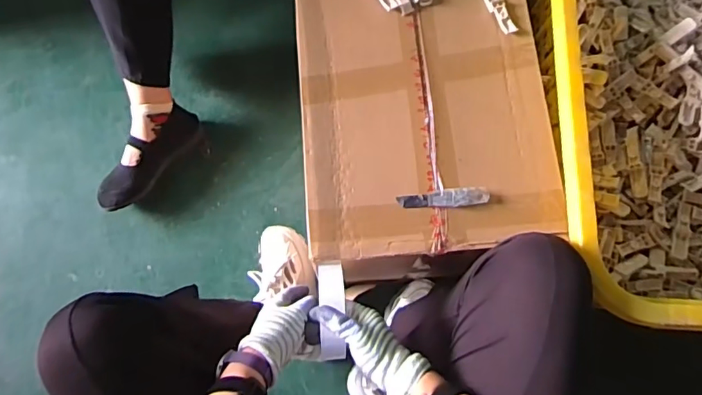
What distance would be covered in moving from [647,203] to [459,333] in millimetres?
400

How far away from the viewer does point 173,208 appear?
104.3 cm

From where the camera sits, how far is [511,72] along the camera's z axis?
75.9 centimetres

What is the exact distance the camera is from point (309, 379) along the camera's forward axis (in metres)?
0.985

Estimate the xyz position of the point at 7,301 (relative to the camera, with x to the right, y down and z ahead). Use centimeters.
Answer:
(-68.0, 20.6, 99.4)

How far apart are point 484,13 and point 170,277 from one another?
772 mm

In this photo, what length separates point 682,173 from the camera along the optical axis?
0.799 m

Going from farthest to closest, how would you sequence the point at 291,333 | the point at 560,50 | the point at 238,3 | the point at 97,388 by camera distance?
1. the point at 238,3
2. the point at 560,50
3. the point at 291,333
4. the point at 97,388

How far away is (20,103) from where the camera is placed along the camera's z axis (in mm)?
1117

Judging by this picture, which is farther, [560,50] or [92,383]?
[560,50]

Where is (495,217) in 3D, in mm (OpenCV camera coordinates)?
(201, 27, 698)

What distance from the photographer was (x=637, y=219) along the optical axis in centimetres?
80.0

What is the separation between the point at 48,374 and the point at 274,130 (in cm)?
66.9

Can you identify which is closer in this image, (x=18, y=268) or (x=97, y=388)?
(x=97, y=388)

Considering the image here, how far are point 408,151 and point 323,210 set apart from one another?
0.148 m

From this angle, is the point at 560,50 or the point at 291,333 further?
the point at 560,50

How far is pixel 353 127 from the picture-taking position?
731 millimetres

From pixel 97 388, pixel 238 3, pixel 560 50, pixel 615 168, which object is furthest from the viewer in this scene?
pixel 238 3

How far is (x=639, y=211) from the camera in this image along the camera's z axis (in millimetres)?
806

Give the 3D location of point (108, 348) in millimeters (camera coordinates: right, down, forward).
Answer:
(-265, 165, 548)

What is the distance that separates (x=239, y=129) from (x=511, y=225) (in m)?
0.646

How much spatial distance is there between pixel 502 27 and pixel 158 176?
0.707 m

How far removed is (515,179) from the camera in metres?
0.712
